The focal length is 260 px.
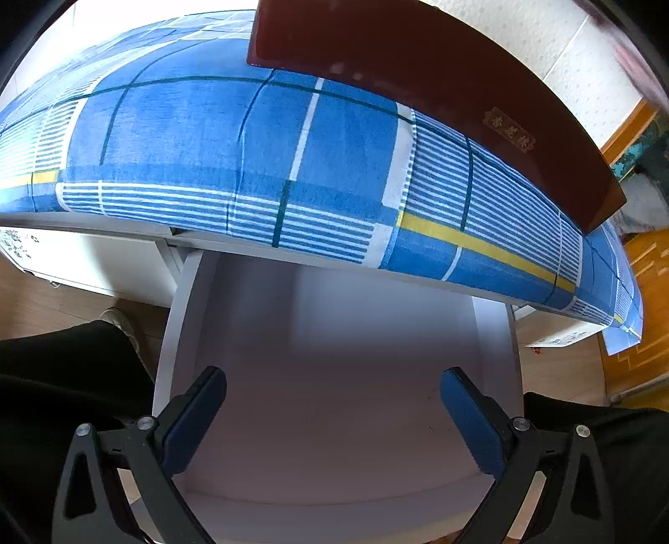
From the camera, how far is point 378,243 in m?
0.106

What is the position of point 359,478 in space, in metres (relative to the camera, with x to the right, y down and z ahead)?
(0.033, 0.226, 0.251)

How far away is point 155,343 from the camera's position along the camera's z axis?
0.336 m

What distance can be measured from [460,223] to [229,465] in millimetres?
306

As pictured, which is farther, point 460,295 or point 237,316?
point 460,295

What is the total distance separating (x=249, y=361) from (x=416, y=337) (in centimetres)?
23.0

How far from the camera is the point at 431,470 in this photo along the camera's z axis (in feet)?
0.893

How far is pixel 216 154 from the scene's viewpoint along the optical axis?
0.083m

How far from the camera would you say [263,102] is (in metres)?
0.081

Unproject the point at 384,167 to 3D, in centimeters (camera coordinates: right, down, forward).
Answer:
(2.1, -5.0, 9.5)

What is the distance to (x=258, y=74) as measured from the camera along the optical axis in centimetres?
8.0

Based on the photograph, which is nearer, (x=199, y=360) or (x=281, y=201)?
(x=281, y=201)

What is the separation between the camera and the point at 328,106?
86 millimetres

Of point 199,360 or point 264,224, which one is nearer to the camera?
point 264,224

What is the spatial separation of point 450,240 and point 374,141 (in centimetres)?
5.5

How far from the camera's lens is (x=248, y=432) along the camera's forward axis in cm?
24.4

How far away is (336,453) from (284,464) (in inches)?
2.48
